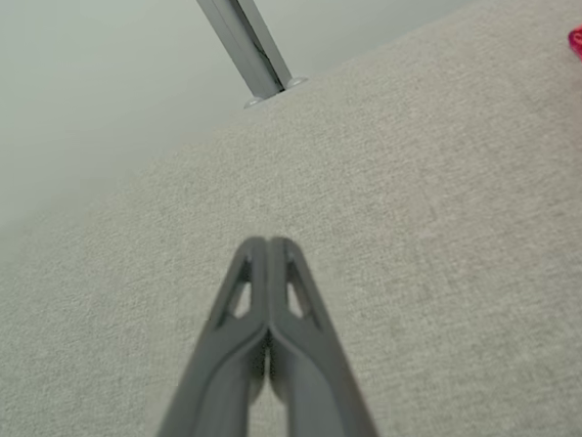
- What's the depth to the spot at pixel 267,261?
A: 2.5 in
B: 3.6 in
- B
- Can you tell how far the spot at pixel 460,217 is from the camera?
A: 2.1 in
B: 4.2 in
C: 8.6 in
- C
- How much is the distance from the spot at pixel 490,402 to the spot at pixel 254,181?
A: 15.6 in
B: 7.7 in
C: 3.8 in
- B
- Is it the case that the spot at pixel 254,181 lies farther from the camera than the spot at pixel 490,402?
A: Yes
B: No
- A
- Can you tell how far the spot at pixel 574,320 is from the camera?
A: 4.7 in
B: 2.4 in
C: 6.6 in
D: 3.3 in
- C
